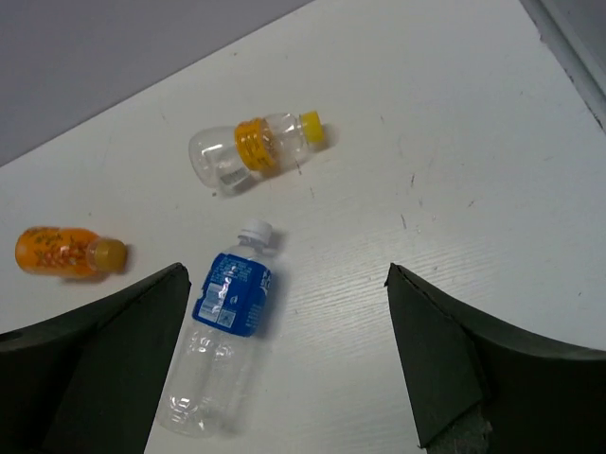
In this photo, with respect to the blue-labelled bottle seen at (211, 361), does the orange bottle seen at (66, 253) appear left or right?
Answer:
left
In the photo, do the fingertips sit to the right or to the left of the yellow-capped bottle seen at (230, 156)?
Answer:
right
Hey, if I nudge the gripper 7.1 cm forward, are the fingertips going to end up past the orange bottle seen at (66, 253)?
Answer:
No
